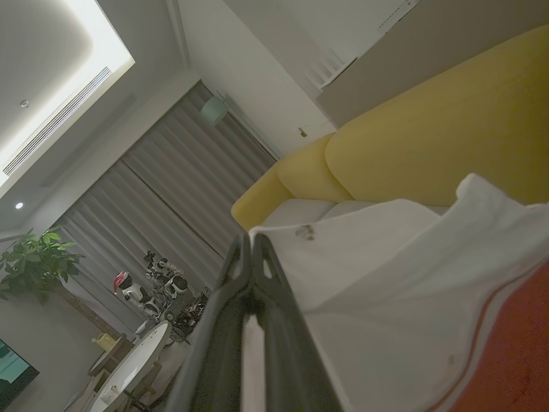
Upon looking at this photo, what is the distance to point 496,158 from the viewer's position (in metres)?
0.729

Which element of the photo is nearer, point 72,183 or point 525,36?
point 525,36

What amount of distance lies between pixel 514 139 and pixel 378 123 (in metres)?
0.512

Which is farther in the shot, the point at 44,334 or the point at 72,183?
the point at 72,183

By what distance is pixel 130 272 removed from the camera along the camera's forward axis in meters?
3.426

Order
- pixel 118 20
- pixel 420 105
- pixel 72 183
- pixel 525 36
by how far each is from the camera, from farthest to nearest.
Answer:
pixel 72 183
pixel 118 20
pixel 420 105
pixel 525 36

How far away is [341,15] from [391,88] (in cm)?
60.3

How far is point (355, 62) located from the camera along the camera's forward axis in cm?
135.6

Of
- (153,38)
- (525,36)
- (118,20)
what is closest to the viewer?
(525,36)

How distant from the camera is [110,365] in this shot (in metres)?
2.235

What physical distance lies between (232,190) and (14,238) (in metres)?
2.700

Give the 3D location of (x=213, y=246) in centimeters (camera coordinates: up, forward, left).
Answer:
(-54.4, 364.6, 81.7)

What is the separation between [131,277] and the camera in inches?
127.25

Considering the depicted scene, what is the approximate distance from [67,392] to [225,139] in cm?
310.5

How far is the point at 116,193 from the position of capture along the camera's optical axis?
11.125 feet

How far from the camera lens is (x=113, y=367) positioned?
221.8 centimetres

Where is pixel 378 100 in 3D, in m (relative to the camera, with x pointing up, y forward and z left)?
(0.517, 1.438, -0.508)

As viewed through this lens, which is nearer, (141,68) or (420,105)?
(420,105)

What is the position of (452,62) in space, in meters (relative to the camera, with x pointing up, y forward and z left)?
(0.489, 1.009, -0.604)

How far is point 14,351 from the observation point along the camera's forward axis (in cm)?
192.6

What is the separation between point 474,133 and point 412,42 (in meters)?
0.527

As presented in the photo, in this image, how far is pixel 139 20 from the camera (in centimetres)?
231.4

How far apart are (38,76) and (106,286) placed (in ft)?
8.082
